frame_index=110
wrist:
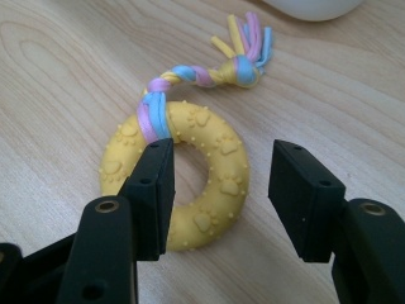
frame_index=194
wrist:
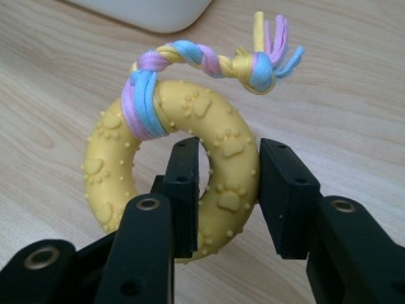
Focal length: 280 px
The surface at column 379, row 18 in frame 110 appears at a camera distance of 6.5 inches.
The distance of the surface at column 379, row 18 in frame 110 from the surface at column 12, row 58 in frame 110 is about 8.8 inches.
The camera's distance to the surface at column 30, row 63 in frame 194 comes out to 8.9 inches.
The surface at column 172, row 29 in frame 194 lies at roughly 8.5 inches from the camera.
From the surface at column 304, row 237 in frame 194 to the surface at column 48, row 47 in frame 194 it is 9.7 inches.
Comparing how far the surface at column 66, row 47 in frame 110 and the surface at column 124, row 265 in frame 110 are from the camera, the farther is the surface at column 66, row 47 in frame 110.
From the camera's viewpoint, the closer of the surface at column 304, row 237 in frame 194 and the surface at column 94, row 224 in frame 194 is the surface at column 304, row 237 in frame 194.
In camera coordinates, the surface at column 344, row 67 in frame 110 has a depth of 6.2 inches.
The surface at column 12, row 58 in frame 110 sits 6.4 inches from the camera.
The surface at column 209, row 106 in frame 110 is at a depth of 5.9 inches.
